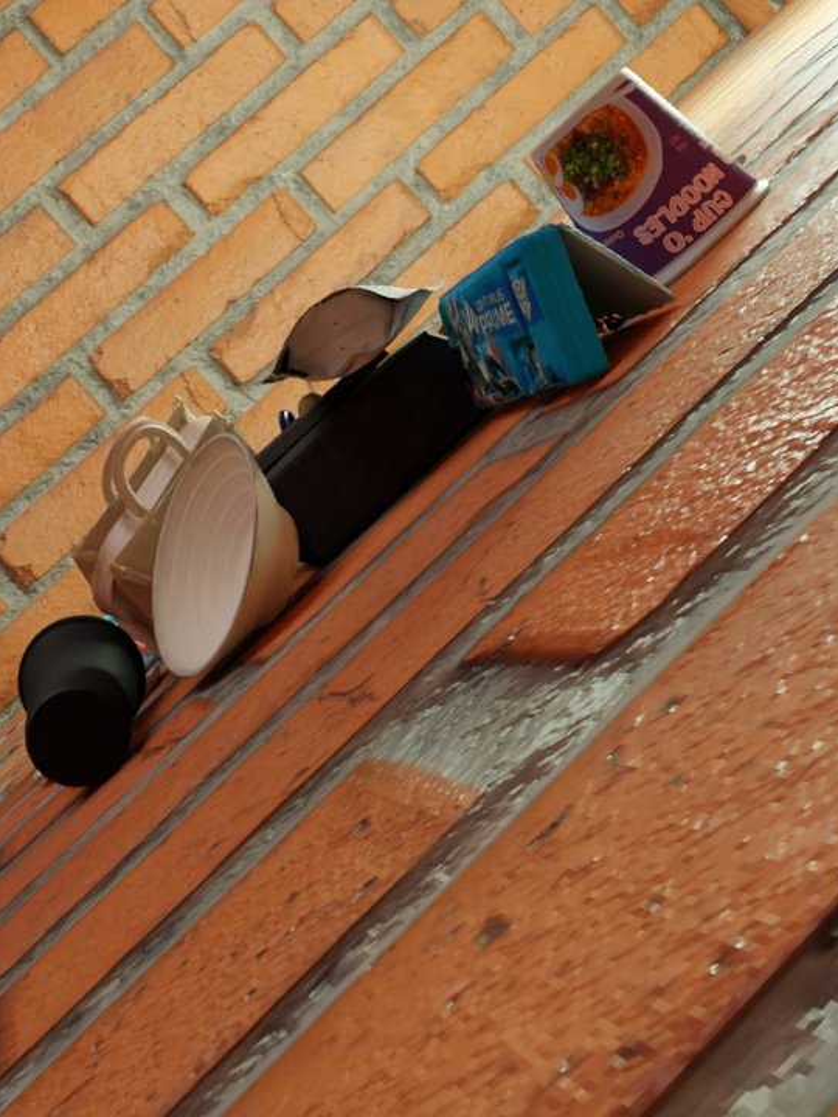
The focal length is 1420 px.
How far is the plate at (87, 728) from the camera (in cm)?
129.5
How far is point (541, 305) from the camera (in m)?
0.877
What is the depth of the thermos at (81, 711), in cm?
108.5
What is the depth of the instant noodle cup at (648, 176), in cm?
95.5
